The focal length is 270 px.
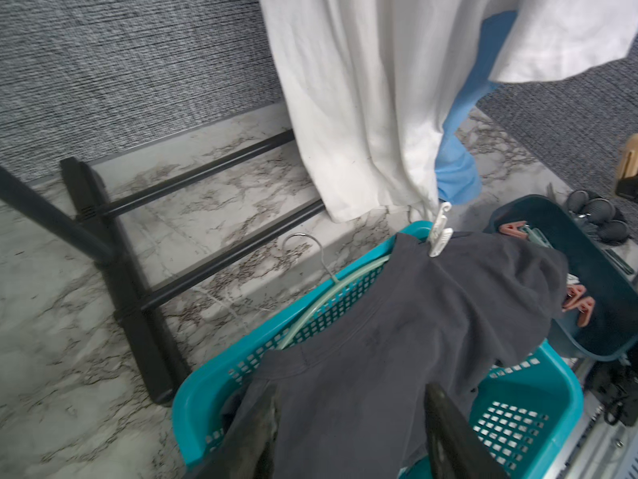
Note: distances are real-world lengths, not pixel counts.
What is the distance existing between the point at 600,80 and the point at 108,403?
0.943 m

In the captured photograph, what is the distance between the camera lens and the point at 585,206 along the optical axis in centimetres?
46.1

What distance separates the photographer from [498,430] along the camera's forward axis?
27.9 centimetres

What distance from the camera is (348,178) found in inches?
17.42

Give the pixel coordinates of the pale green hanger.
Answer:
(337, 287)

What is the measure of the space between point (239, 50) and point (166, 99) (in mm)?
157

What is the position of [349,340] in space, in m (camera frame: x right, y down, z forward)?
(0.032, 0.094, 0.262)

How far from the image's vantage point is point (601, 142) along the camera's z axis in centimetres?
51.3

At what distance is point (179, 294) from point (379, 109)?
1.203ft

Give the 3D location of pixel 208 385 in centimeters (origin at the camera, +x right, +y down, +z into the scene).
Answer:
(-9.9, 12.6, 25.5)

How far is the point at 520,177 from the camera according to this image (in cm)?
53.4

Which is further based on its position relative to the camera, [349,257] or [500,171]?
[500,171]

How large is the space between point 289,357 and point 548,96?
748mm

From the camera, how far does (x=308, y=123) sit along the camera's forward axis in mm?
401

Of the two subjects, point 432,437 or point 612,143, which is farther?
point 612,143

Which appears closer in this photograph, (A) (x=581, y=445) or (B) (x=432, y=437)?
(B) (x=432, y=437)

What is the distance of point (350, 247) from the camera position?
17.21 inches

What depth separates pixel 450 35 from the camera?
265 millimetres
